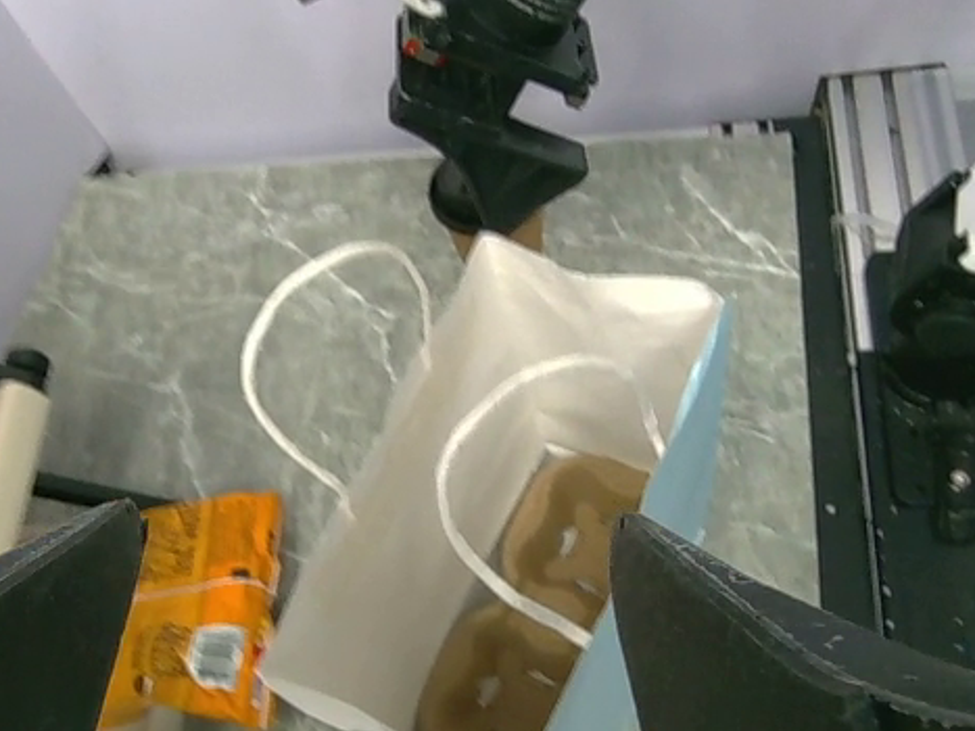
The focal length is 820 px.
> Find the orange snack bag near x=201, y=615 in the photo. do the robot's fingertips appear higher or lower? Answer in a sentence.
The robot's fingertips are higher in the photo.
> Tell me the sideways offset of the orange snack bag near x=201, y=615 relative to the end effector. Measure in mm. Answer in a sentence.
To be in line with the orange snack bag near x=201, y=615, the fingertips should slide 130 mm to the left.
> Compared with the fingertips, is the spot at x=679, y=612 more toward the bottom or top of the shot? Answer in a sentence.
The spot at x=679, y=612 is closer to the bottom edge than the fingertips.
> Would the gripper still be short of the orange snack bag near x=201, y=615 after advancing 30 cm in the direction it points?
no
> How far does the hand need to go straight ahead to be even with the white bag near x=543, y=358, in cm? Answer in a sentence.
The approach depth from the fingertips to the white bag near x=543, y=358 is about 20.4 cm.
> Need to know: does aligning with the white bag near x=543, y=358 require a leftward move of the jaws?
no
